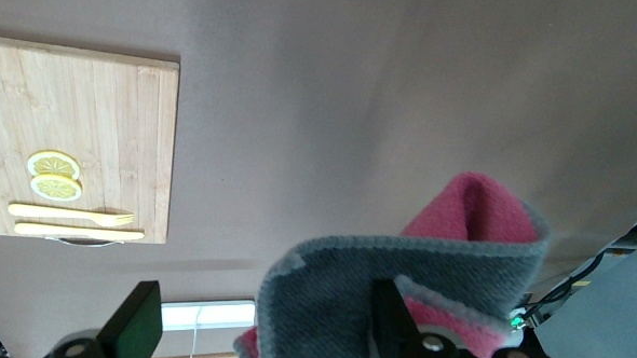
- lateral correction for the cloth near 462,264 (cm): right: 7.4
